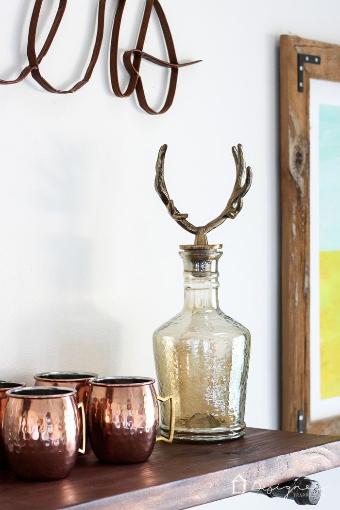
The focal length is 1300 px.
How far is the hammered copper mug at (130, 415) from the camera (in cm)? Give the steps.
Opposite edges: (86, 420), (174, 420)
Actual size ≈ 9.8 cm
Size in the image = 174 - 86 = 88 px
Distance from the camera = focal length · actual size / size in the image = 1300 · 9.8 / 88 = 144.8 cm
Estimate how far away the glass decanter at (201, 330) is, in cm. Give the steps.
Opposite edges: (233, 145), (229, 439)
Actual size ≈ 35.8 cm
Size in the image = √((233 - 229)² + (439 - 145)²) = 294 px
Distance from the camera = focal length · actual size / size in the image = 1300 · 35.8 / 294 = 158.3 cm
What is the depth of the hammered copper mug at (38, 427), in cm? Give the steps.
Opposite edges: (43, 386), (43, 480)
Actual size ≈ 10.0 cm
Size in the image = 480 - 386 = 94 px
Distance from the camera = focal length · actual size / size in the image = 1300 · 10.0 / 94 = 138.3 cm
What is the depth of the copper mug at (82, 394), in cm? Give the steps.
Opposite edges: (85, 372), (85, 454)
Actual size ≈ 9.4 cm
Size in the image = 454 - 372 = 82 px
Distance from the camera = focal length · actual size / size in the image = 1300 · 9.4 / 82 = 149.0 cm
